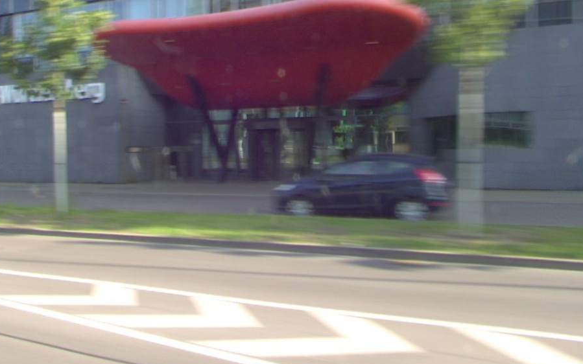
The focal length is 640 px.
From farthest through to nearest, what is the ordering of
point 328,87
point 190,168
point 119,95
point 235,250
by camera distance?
point 190,168, point 119,95, point 328,87, point 235,250

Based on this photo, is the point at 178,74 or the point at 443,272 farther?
the point at 178,74

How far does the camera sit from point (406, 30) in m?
18.6

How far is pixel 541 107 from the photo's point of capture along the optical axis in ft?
66.9

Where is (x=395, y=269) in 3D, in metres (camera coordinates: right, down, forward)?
(1.36, 1.11, 8.67)

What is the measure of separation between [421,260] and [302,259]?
66.7 inches

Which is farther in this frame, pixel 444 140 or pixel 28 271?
pixel 444 140

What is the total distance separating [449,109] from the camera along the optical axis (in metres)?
22.5

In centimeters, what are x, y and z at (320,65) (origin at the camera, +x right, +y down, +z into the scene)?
(94, -382, 2177)

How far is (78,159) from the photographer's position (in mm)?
27193

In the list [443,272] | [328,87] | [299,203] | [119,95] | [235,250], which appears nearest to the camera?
[443,272]

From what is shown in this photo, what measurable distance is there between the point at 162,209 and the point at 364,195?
5733mm

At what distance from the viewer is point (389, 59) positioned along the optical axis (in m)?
20.8

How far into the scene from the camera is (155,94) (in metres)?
28.8

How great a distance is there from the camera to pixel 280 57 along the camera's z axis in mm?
21543

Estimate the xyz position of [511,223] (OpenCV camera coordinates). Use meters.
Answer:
(4.17, 0.75, 12.74)

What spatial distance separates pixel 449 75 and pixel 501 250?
13.5m

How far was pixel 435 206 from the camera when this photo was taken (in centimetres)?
1363

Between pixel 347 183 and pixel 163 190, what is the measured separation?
955cm

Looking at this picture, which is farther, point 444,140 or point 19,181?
point 19,181

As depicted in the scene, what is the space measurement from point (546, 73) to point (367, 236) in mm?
11991

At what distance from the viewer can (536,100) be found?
20.4 metres

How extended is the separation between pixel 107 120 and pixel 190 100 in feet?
13.2
